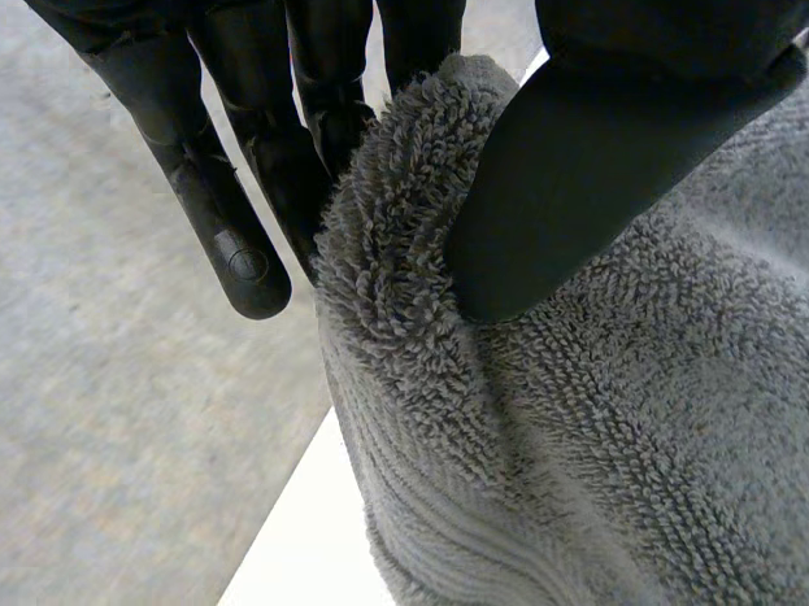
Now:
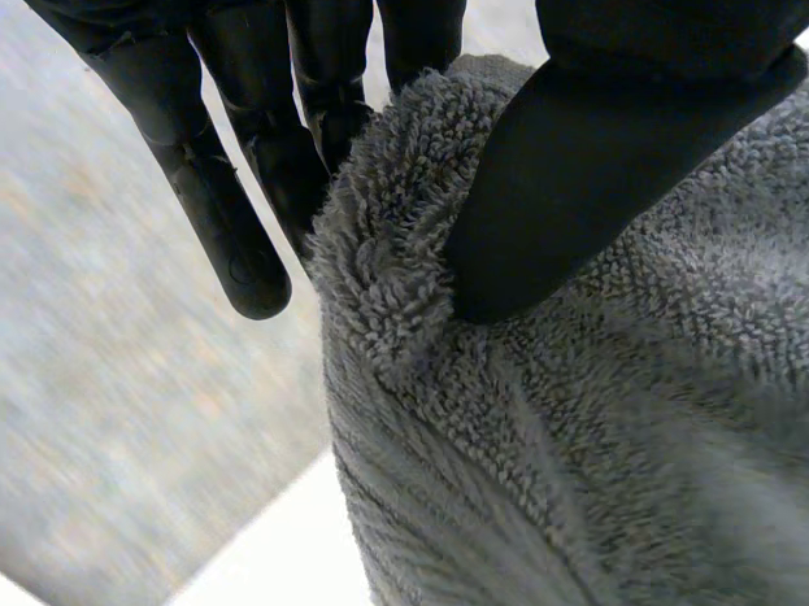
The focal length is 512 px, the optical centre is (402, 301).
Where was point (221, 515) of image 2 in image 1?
out of view
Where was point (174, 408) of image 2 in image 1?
[84, 546]
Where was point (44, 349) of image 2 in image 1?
out of view
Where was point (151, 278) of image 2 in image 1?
[17, 425]
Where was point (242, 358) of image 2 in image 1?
[143, 471]
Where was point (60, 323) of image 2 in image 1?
out of view
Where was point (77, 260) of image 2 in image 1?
out of view
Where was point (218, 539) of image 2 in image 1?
out of view
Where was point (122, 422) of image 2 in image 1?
[27, 583]
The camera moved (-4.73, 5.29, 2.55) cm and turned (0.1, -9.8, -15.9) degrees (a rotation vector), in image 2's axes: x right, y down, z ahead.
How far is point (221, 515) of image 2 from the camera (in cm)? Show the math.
Same point in image 1: out of view, so can't triangulate
Estimated depth ≈ 59.4 cm
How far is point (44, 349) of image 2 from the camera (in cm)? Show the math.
Same point in image 1: out of view, so can't triangulate
Estimated depth ≈ 51.9 cm
